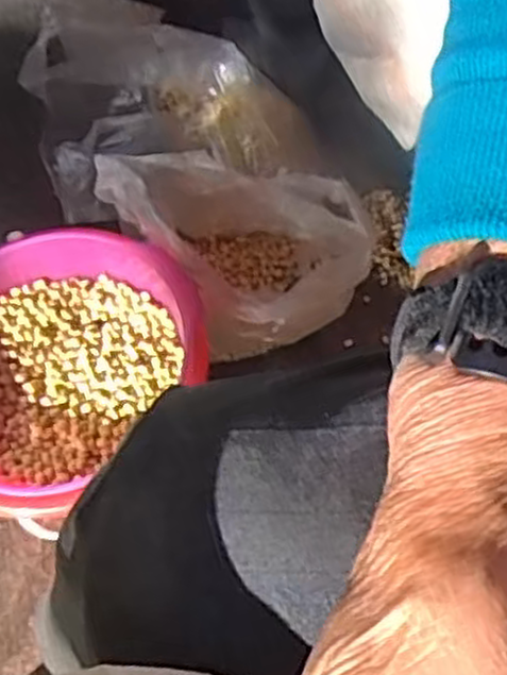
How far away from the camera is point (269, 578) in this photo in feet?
0.77

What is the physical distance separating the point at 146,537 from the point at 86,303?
0.47 meters

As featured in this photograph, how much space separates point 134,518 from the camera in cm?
25.2

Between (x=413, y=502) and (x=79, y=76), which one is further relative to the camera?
(x=79, y=76)

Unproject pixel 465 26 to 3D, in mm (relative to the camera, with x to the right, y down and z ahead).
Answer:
(69, -102, 260)

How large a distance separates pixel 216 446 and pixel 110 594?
0.06m

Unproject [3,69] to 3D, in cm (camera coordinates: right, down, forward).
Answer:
(-31.2, -33.7, 103.9)

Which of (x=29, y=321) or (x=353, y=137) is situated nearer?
(x=29, y=321)

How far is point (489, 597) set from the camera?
186mm

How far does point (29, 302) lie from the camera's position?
2.270 feet

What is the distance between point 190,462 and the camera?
254 mm

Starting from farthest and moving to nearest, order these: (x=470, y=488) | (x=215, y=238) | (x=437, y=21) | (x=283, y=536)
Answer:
(x=215, y=238) > (x=437, y=21) > (x=283, y=536) > (x=470, y=488)

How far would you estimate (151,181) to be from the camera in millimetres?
768

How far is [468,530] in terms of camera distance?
19.7 centimetres

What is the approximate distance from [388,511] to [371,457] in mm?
43

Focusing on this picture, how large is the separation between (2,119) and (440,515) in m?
0.92

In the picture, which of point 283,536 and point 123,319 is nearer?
point 283,536

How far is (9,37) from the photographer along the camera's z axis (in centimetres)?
105.6

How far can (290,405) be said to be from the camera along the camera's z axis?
27.1cm

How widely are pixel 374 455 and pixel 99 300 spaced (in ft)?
1.56

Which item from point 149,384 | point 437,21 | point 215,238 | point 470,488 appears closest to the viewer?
point 470,488

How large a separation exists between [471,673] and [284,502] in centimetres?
7.8

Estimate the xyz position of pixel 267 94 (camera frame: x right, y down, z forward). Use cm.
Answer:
(1.5, -26.1, 86.8)
